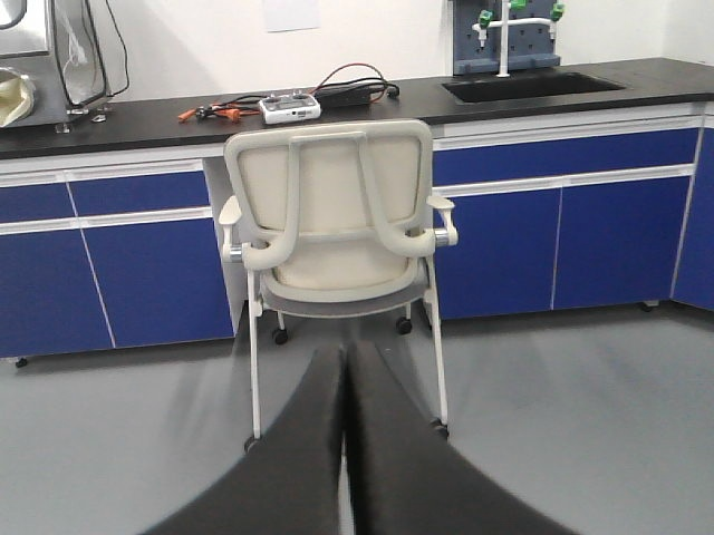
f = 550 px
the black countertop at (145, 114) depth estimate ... 1.8 m
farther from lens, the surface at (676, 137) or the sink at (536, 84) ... the sink at (536, 84)
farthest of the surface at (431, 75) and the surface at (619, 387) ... the surface at (431, 75)
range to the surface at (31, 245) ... 1.6 m
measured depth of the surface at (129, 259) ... 1.7 m
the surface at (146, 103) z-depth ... 2.1 m
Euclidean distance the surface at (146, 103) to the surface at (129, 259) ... 0.7 m
